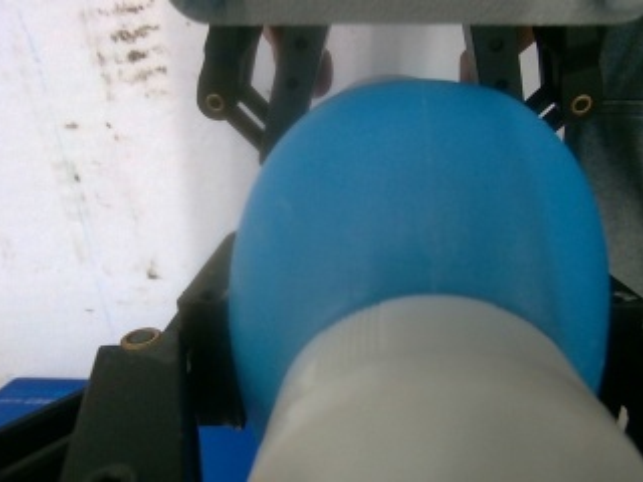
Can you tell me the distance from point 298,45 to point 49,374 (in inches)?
13.26

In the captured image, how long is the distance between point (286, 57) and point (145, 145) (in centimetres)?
18.8

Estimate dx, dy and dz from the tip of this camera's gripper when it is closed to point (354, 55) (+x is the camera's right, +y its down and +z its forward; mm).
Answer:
(2, -108, 122)

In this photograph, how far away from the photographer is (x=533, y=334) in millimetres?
68

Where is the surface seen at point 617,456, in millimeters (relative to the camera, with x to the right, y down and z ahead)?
(35, 25, 48)

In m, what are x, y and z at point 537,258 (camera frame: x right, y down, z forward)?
(0.039, 0.003, 0.076)

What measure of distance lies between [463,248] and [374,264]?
0.016m

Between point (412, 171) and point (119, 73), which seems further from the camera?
point (119, 73)

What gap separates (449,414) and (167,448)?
0.040 metres

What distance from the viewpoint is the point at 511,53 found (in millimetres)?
100

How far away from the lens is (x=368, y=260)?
0.077m

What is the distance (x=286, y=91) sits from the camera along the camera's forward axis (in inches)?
4.44

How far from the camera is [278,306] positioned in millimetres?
83

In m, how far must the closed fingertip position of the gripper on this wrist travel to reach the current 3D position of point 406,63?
0.162

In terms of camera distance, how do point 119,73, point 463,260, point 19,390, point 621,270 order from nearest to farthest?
point 463,260, point 119,73, point 19,390, point 621,270

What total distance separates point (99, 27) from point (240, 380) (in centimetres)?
24.0

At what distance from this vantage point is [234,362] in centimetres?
9.4

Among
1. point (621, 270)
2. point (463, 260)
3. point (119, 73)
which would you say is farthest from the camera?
point (621, 270)

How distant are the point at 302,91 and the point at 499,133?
0.053 meters

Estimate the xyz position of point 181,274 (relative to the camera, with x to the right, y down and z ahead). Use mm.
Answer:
(-91, 22, 293)

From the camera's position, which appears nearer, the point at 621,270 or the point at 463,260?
the point at 463,260

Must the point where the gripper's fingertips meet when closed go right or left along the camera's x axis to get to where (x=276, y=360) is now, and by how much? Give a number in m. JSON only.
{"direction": "left", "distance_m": 0.025}

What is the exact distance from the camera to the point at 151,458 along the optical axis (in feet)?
0.204

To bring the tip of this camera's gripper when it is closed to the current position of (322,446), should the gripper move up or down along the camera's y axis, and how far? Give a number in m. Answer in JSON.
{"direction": "down", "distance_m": 0.017}

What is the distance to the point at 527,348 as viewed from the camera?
63 millimetres

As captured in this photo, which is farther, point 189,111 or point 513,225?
point 189,111

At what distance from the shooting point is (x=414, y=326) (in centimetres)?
6.6
